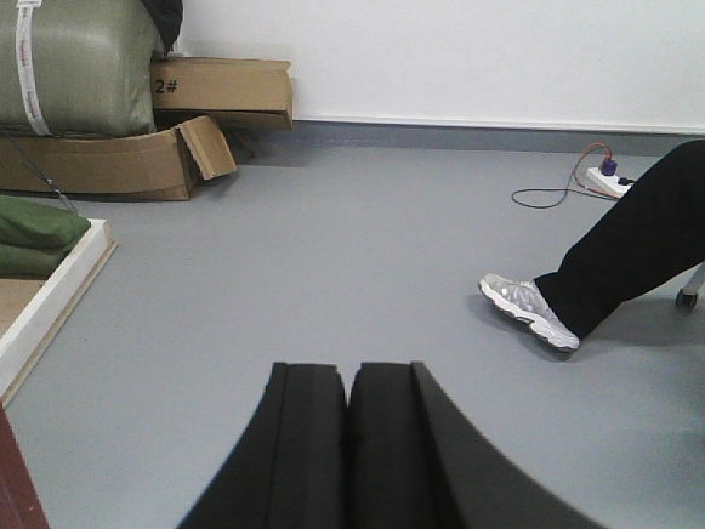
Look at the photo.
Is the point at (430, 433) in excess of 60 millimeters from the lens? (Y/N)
Y.
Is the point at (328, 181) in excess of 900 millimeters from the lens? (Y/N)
Y.
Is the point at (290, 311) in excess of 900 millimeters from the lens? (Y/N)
Y.
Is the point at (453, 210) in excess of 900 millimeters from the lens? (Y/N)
Y.
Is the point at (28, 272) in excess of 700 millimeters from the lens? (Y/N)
Y.
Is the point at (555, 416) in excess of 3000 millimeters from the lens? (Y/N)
N.
